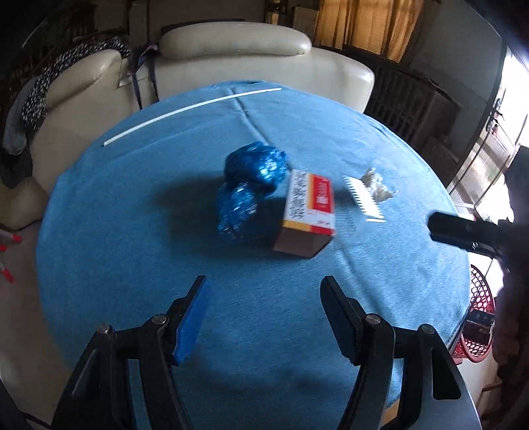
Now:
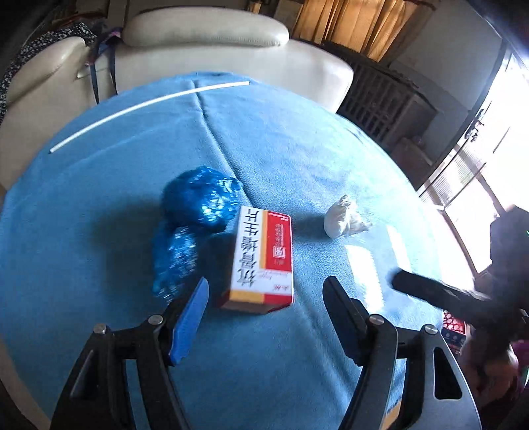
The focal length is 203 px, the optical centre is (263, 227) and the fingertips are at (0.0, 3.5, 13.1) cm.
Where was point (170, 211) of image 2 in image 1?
[231, 173]
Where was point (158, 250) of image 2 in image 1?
[222, 200]
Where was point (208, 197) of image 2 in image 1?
[263, 160]
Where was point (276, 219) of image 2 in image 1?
[319, 180]
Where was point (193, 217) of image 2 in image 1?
[252, 175]
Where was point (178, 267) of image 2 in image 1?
[240, 212]
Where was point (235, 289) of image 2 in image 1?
[287, 219]
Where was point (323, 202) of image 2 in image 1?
[353, 178]
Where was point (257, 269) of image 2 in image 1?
[305, 208]
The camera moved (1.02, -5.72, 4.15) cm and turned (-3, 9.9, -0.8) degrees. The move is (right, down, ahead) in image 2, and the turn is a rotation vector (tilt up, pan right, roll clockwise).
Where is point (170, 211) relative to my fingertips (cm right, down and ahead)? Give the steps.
Match in image 1: (231, 173)
Lens distortion: small
Corrected for the turn = (231, 173) rotated by (3, -9.9, 0.8) degrees = (194, 158)
Shift in y = 158 − 211 = -53 px
Pixels from centre = 158 − 227 = -69 px
Depth = (focal length × move down − pixels from centre × move ahead) / shift = (203 × (-5.72) − (-69) × 4.15) / (-53) = (-1161.16 − (-286.35)) / (-53) = -874.81 / (-53) = 16.5 cm
Right of the camera ≈ -8.2 cm
Down from the camera ≈ -1.4 cm
From the fingertips = (right, down, depth) − fingertips = (-8.2, -1.4, 16.5) − (0.0, 3.5, 13.1) = (-8.2, -4.9, 3.4) cm
Between the fingers? no
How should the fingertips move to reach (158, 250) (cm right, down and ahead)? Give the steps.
Match in image 1: (222, 200)
Lens distortion: significant, but it mostly cancels in the depth
Corrected for the turn = (222, 200) rotated by (3, -9.9, 0.8) degrees = (184, 186)
Shift in y = 186 − 250 = -64 px
Pixels from centre = 186 − 227 = -41 px
Depth = (focal length × move down − pixels from centre × move ahead) / shift = (203 × (-5.72) − (-41) × 4.15) / (-64) = (-1161.16 − (-170.15)) / (-64) = -991.01 / (-64) = 15.5 cm
Right of the camera ≈ -9.0 cm
Down from the camera ≈ 2.0 cm
From the fingertips = (right, down, depth) − fingertips = (-9.0, 2.0, 15.5) − (0.0, 3.5, 13.1) = (-9.0, -1.5, 2.4) cm
Between the fingers? no
